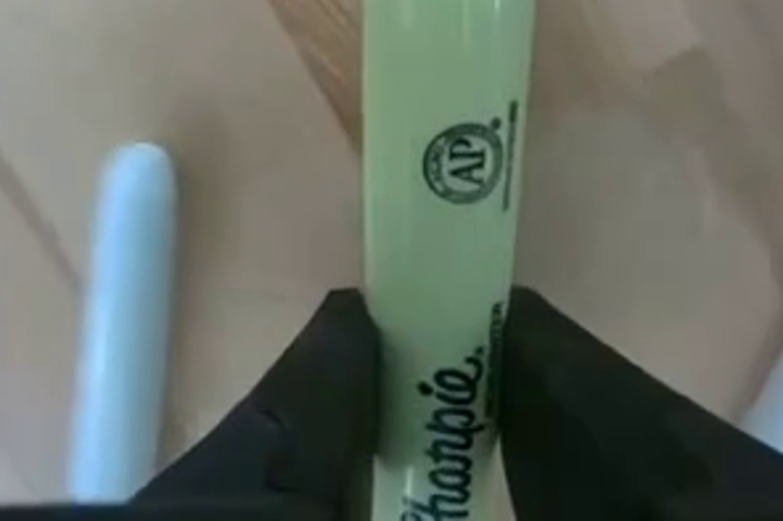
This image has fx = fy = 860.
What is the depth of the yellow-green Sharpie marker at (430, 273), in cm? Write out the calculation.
Physical span ≈ 1.6 cm
Edge pixels: (366, 273), (511, 273)
Span in pixels = 511 - 366 = 145 px
Depth = focal length * physical span / span in pixels = 860 * 1.6 / 145 = 9.5 cm
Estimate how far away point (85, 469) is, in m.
0.119
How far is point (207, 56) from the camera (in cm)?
11.1
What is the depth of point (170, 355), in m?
0.122
